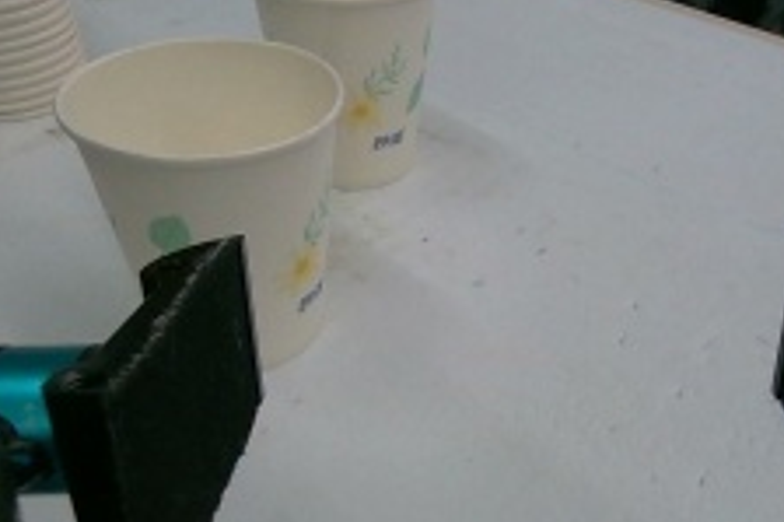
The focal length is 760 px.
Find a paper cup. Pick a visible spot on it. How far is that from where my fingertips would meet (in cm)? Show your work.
Where the fingertips would meet: at (517, 369), depth ~ 11.2 cm
Paper cup: at (197, 117), depth ~ 22.5 cm
Forward = object depth - fingertip depth = 22.5 - 11.2 = 11.3 cm
Right of the fingertips ~ -8.6 cm
Down from the fingertips ~ -6.8 cm
Total distance = sqrt(forward**2 + right**2 + down**2) = sqrt(11.3**2 + (-8.6)**2 + (-6.8)**2) = 15.7 cm
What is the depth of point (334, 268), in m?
0.275
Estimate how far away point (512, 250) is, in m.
0.288
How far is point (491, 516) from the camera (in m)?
0.200
